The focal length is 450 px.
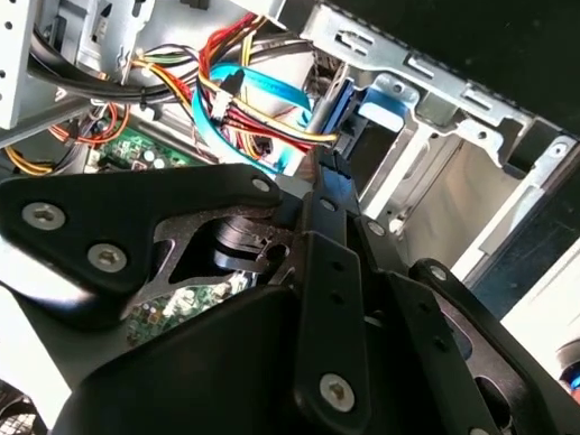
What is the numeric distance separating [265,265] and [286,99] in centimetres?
11.9

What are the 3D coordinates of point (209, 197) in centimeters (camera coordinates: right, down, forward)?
(-1.8, -0.5, 10.1)

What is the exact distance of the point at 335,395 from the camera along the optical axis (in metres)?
0.066

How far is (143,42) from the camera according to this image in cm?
31.6

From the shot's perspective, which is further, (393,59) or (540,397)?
(393,59)

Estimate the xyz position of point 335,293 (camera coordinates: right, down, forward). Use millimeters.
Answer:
(9, 15, 87)

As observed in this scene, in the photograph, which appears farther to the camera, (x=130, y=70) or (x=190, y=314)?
(x=190, y=314)

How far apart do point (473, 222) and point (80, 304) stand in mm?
204

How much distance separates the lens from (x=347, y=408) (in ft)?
0.210

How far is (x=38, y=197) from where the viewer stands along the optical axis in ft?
0.257

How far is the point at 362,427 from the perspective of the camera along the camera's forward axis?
0.063 m

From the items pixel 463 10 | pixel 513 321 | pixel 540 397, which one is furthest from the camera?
pixel 513 321

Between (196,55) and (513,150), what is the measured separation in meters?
0.211

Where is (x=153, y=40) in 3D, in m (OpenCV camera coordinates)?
(-0.098, -0.127, 0.315)

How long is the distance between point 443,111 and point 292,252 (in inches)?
3.84

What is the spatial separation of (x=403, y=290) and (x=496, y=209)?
0.091 m

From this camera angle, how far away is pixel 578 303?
365 millimetres

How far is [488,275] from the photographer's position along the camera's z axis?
6.65 inches

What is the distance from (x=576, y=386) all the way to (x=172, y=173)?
0.401 metres

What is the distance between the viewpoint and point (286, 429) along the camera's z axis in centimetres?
6.4

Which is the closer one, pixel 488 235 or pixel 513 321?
pixel 488 235

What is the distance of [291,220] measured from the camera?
0.121 meters

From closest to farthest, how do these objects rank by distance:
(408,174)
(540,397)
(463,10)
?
(540,397)
(463,10)
(408,174)
